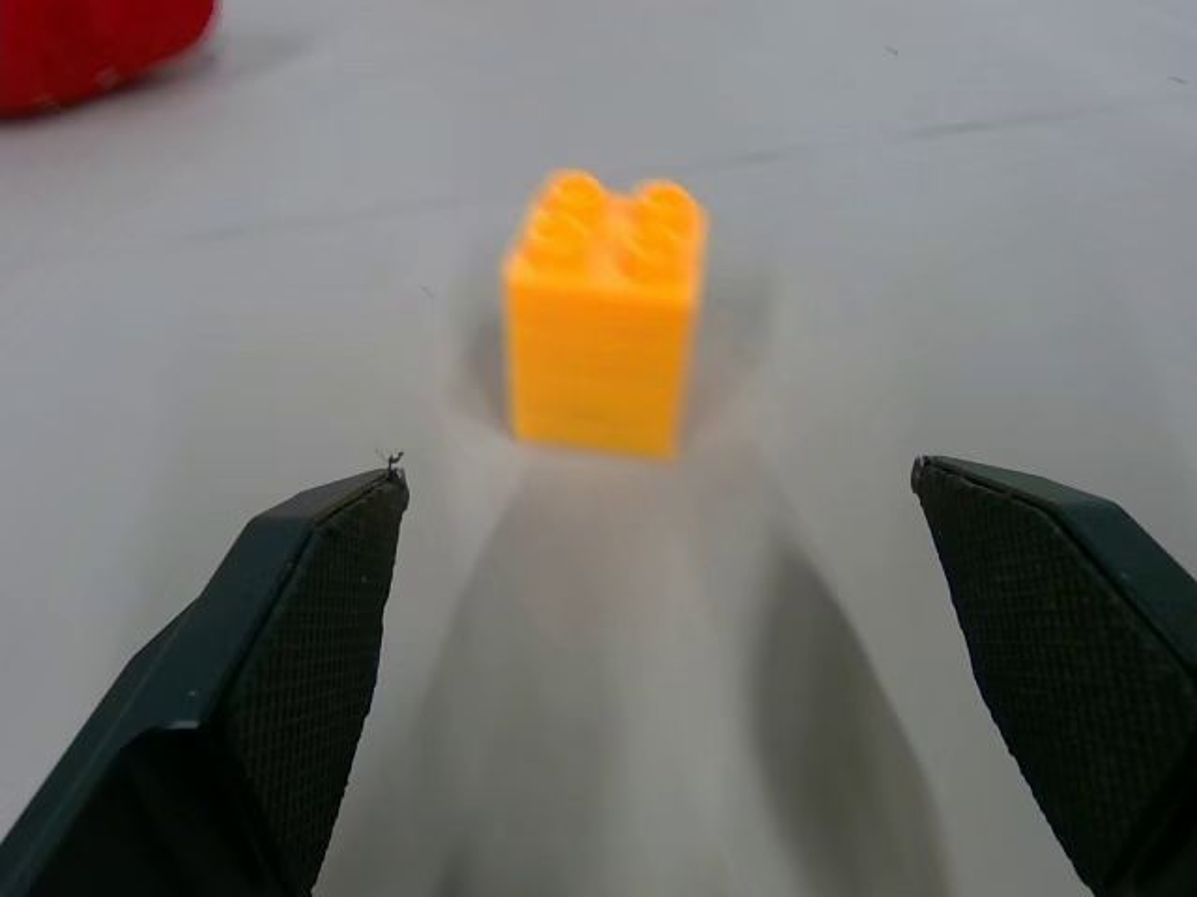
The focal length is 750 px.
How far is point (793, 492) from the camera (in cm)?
14.1
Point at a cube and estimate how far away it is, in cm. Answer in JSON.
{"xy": [606, 313], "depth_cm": 12.3}
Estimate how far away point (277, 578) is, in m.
0.07
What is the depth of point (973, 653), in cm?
8.7
